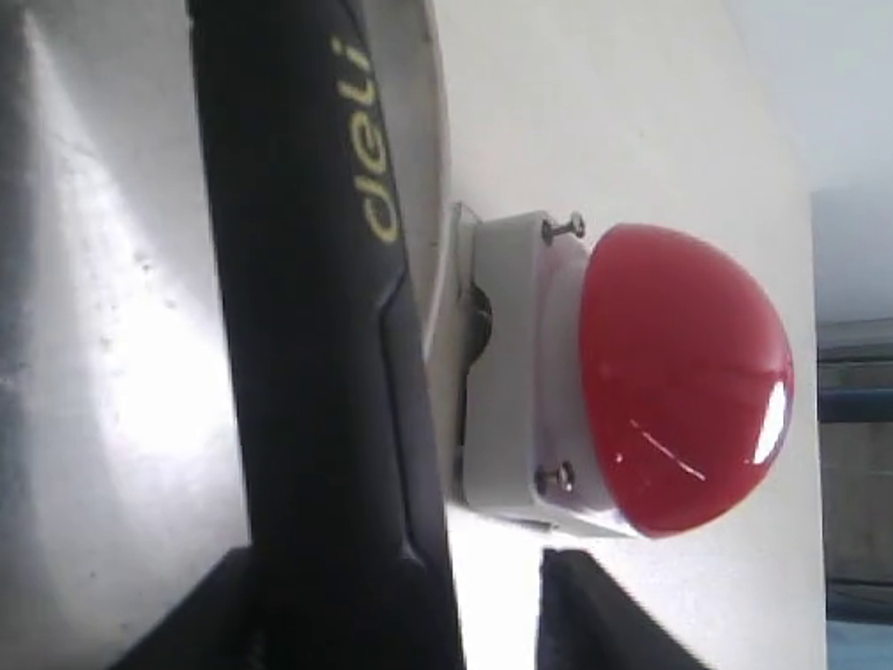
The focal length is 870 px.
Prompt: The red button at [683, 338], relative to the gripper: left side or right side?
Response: right

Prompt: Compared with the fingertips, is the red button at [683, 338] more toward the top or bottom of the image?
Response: top

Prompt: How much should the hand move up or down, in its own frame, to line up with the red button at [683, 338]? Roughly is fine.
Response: up 3 millimetres

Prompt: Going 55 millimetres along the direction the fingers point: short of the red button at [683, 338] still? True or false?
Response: true

